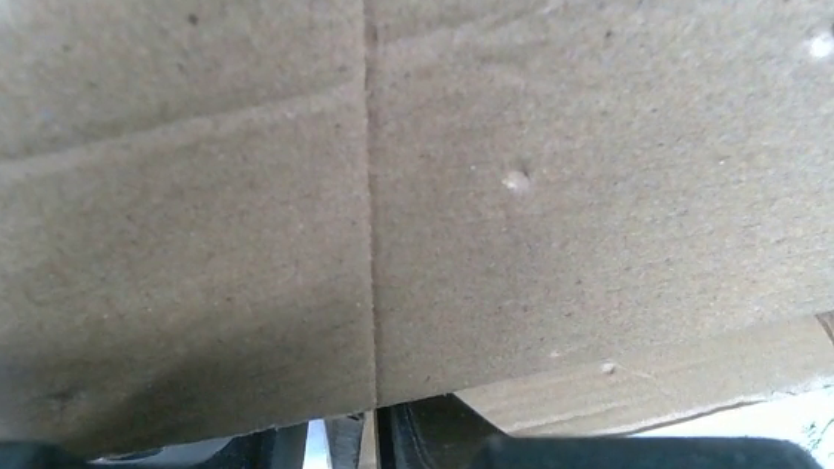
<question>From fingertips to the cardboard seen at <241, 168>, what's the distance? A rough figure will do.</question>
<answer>approx 10 cm</answer>
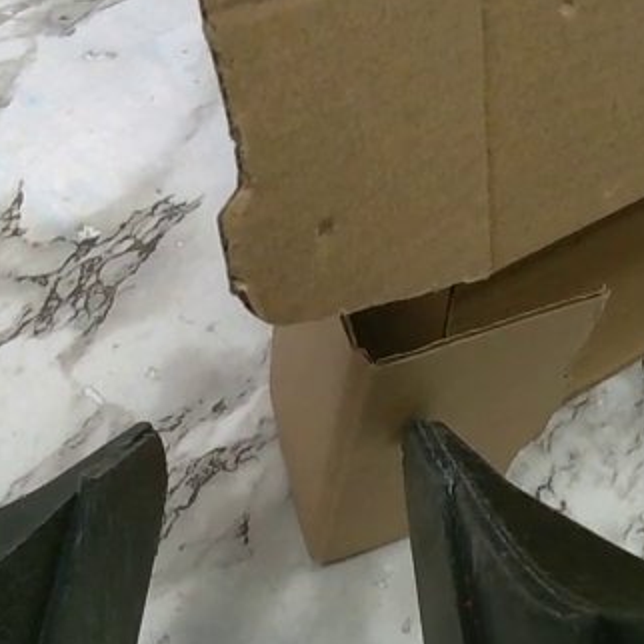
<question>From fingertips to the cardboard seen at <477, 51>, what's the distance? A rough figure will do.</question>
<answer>approx 8 cm</answer>
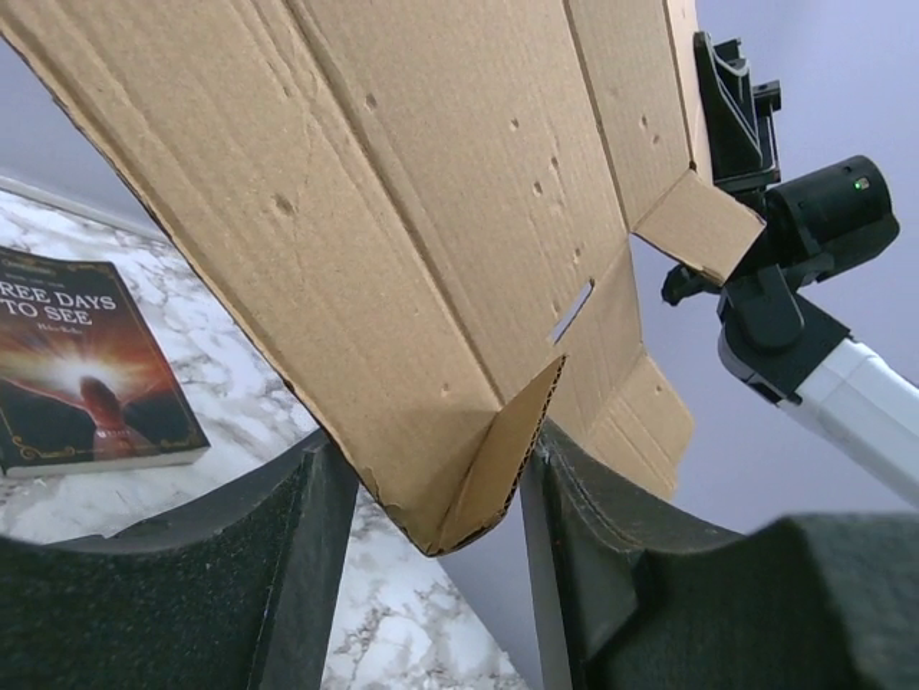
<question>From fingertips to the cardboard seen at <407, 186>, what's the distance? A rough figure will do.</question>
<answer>approx 6 cm</answer>
